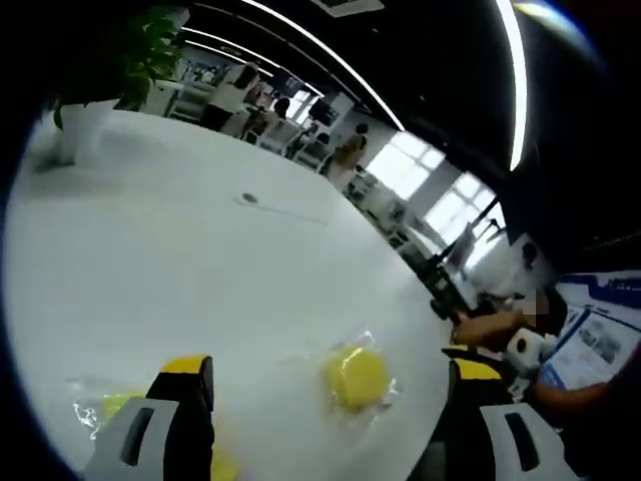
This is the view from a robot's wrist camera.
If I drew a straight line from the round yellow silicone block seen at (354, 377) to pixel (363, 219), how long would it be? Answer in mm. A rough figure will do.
851
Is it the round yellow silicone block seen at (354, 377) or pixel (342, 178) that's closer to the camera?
round yellow silicone block seen at (354, 377)
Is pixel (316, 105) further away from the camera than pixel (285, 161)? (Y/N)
Y.
